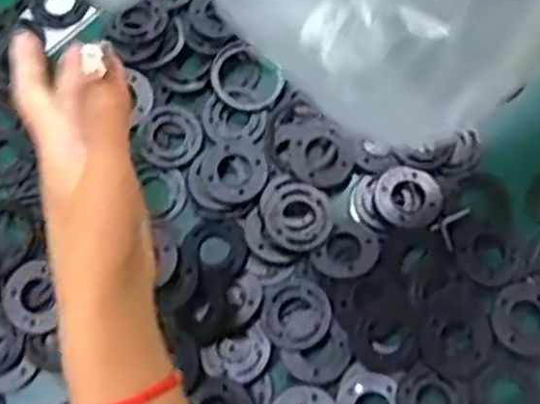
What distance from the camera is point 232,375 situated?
1.491ft

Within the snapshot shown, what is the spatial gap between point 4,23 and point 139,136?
0.149m

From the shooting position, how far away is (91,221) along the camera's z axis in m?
0.337

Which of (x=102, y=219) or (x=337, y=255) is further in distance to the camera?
(x=337, y=255)

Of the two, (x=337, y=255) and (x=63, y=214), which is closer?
(x=63, y=214)

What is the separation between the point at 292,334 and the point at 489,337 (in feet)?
0.399

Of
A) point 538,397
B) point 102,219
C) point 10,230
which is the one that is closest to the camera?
point 102,219

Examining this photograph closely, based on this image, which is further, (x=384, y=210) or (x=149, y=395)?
(x=384, y=210)

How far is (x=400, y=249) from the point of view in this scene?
0.478 meters

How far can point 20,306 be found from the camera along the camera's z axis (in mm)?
474

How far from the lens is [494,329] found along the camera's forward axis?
0.458 metres

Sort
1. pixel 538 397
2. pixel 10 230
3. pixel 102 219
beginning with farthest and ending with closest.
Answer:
pixel 10 230 → pixel 538 397 → pixel 102 219

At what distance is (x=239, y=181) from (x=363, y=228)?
0.287 feet

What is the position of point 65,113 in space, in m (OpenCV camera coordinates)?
(-0.103, -0.045, 0.376)

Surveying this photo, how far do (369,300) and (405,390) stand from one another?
5.7 cm

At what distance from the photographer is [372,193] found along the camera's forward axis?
488mm

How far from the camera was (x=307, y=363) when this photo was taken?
1.491 feet

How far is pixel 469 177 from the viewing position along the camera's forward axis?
49.4 centimetres

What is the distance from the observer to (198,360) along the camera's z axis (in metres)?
0.458

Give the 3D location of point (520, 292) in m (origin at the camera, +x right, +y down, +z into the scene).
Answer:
(0.158, 0.057, 0.462)

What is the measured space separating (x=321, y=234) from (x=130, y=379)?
17.1 centimetres

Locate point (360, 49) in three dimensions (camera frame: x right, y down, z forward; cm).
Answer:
(3.8, -6.4, 30.5)

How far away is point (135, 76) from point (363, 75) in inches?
10.20
